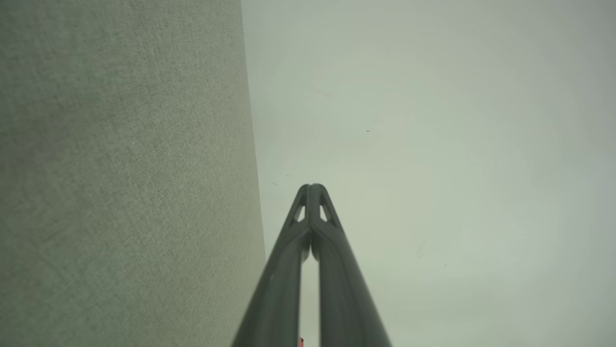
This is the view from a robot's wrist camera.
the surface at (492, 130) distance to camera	21 in
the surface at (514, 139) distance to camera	21 in
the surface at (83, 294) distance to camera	4 in
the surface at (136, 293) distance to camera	6 in
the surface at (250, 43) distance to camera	19 in
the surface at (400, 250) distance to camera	28 in
